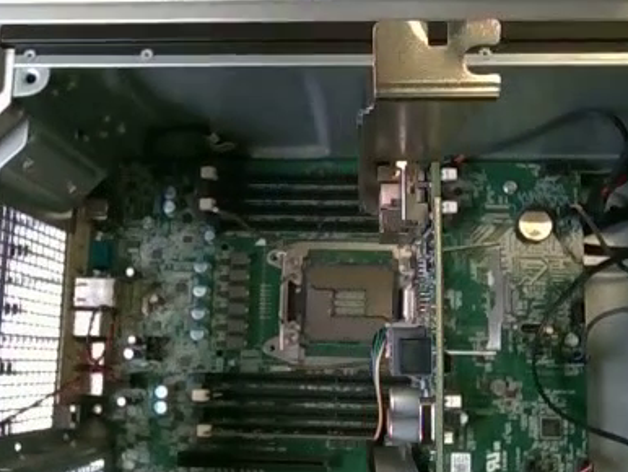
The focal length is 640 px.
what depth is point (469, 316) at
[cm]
38.4 cm
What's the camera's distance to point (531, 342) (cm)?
37.7 cm
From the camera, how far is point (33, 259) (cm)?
34.2 cm
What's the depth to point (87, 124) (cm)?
33.8 cm
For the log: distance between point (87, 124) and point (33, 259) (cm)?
7.6 cm
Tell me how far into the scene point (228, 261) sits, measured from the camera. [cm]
40.4 cm
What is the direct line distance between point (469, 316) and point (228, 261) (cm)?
15.3 cm
